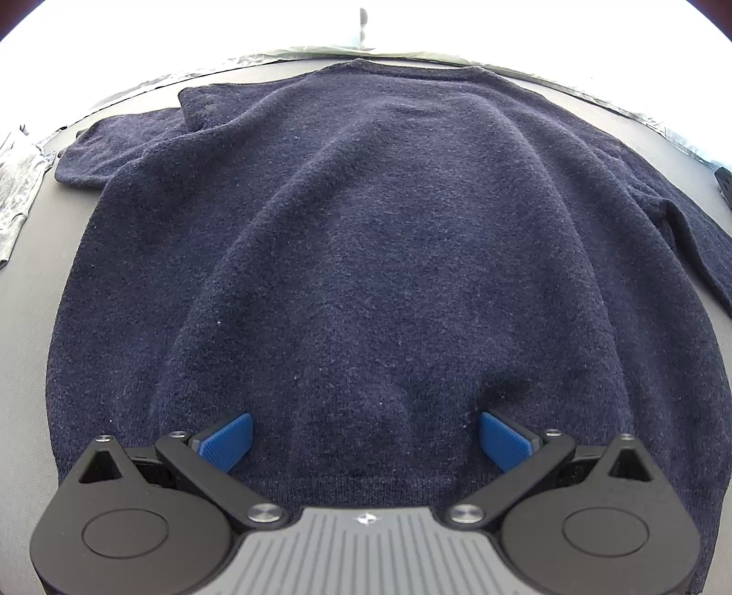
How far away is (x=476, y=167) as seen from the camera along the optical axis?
0.22 m

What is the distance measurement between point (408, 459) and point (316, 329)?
0.07 meters

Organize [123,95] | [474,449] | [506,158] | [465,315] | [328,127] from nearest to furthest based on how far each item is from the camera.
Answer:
[474,449], [465,315], [506,158], [328,127], [123,95]

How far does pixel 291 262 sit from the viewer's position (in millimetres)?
177

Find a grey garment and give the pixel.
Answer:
(18, 202)

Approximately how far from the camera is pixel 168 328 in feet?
0.55

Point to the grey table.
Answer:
(28, 320)

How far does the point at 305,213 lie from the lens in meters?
0.19

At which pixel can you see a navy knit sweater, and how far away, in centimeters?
[366, 228], 18.9 centimeters

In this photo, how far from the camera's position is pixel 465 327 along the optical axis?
0.17 metres

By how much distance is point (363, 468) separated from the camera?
135 mm

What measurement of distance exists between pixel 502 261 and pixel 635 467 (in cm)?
14.1

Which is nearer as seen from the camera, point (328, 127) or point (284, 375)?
point (284, 375)

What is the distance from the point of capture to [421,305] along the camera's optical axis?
0.17 metres

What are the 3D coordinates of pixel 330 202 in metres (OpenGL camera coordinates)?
(-0.021, 0.080, -0.197)

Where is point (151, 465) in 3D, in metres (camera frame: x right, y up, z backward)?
(-0.061, -0.038, -0.078)

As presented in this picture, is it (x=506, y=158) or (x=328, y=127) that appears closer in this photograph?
(x=506, y=158)

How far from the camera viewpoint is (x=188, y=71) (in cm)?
39.3

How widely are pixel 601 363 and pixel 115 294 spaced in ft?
0.91

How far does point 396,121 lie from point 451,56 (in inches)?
10.84
